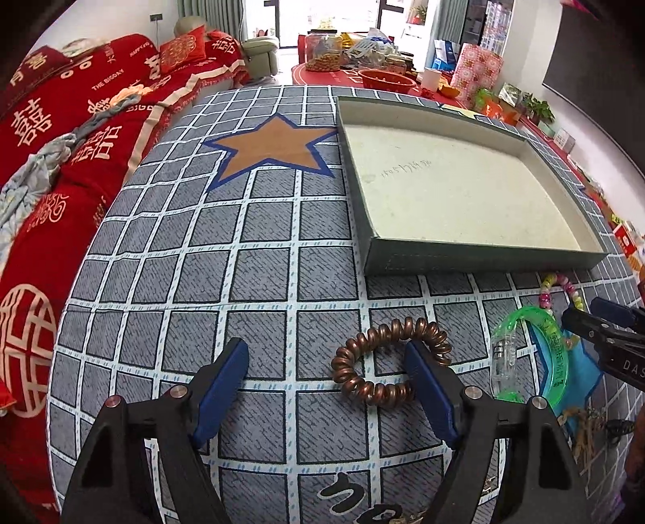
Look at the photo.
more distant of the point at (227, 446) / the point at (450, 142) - the point at (450, 142)
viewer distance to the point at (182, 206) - 0.176 m
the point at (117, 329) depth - 0.120 m
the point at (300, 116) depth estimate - 0.259 m
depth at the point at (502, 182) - 0.210 m
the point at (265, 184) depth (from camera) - 0.187 m
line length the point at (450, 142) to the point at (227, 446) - 0.349 m
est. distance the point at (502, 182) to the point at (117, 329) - 0.374 m
